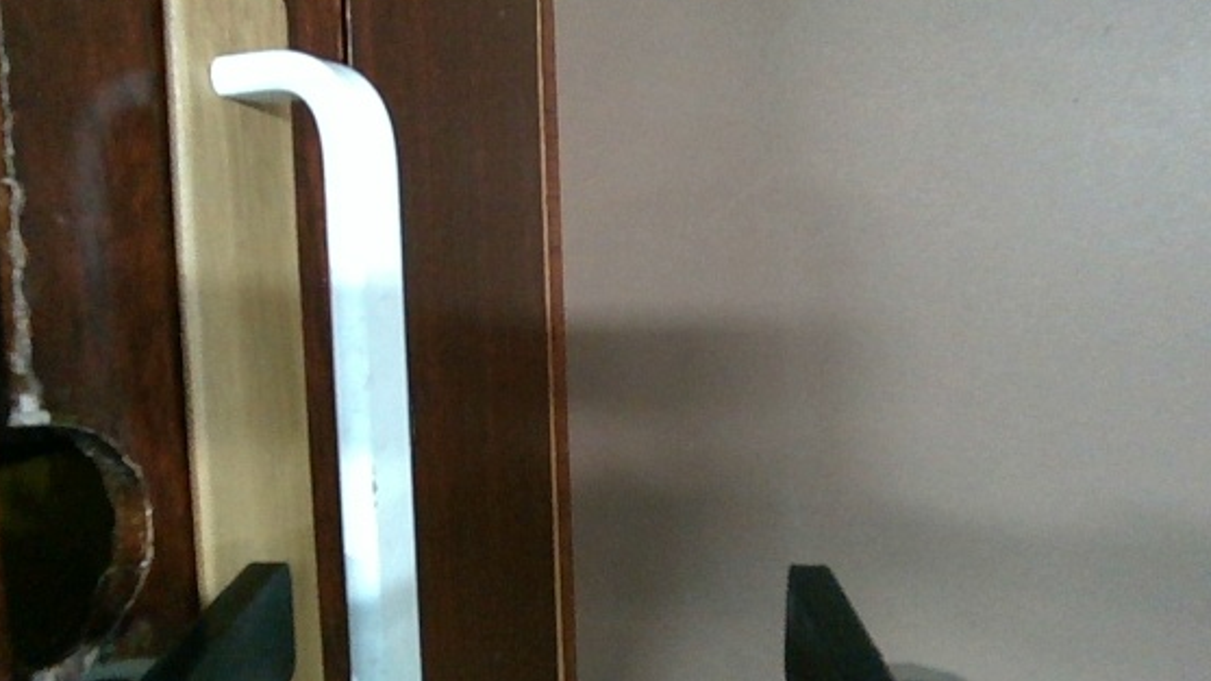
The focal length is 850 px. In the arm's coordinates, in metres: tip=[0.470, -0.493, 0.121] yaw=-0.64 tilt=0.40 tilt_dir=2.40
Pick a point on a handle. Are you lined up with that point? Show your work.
Handle: at (370, 414)
Spot straight below the gripper: (715, 453)
Error right in the image ≈ -0.021 m
Error up in the image ≈ 0.040 m
Image right, in the arm's axes = (cos(yaw), sin(yaw)) = (cos(-0.64), sin(-0.64)) = (0.802, -0.597)
Image up, in the arm's axes = (-sin(yaw), cos(yaw)) = (0.597, 0.802)
Move = error right × image right + error up × image up = -0.021 × (0.802, -0.597) + 0.040 × (0.597, 0.802) = (0.007, 0.045) m
Target = tip + move = (0.470, -0.493) + (0.007, 0.045) = (0.477, -0.448) m
Length of the move = √(0.007² + 0.045²) = 0.046 m
Lined up (within 0.02 m)? 0.046 ≥ 0.02, so no
